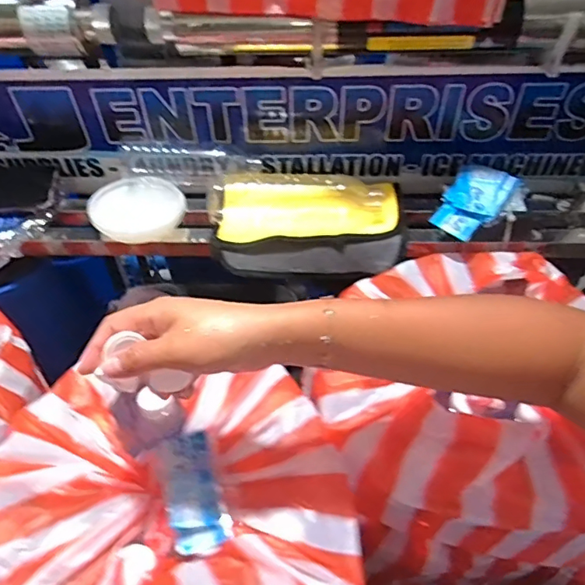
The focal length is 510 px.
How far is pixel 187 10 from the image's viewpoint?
51.3 cm

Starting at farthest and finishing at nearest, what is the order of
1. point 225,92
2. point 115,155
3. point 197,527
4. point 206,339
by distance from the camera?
point 115,155 > point 225,92 > point 197,527 > point 206,339

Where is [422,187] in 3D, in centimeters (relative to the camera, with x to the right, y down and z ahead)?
(17.7, -14.3, 69.2)

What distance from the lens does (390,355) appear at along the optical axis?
1.172 ft

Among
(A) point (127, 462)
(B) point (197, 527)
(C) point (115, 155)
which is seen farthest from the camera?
(C) point (115, 155)

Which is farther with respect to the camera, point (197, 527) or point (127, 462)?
point (127, 462)

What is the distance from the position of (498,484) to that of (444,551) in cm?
20.3

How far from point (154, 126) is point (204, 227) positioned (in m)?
0.139

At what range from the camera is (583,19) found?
1.694 feet

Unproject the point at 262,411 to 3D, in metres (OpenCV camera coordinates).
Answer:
(-0.029, 0.114, 0.487)

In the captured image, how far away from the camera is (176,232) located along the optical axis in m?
0.637

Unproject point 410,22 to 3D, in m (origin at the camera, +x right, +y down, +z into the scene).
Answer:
(0.117, -0.269, 0.504)

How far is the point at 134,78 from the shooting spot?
586 millimetres

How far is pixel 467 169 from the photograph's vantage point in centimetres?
63.3

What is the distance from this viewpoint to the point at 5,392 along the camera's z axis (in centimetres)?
52.7

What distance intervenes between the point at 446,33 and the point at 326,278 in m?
0.290

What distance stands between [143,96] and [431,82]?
1.105 feet

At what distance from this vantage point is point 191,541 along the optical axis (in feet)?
1.333

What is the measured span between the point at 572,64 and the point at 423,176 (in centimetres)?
20.4

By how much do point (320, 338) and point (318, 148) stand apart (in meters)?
0.373

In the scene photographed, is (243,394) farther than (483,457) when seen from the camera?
Yes

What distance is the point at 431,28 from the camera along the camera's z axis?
1.661 feet

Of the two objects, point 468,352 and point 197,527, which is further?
point 197,527
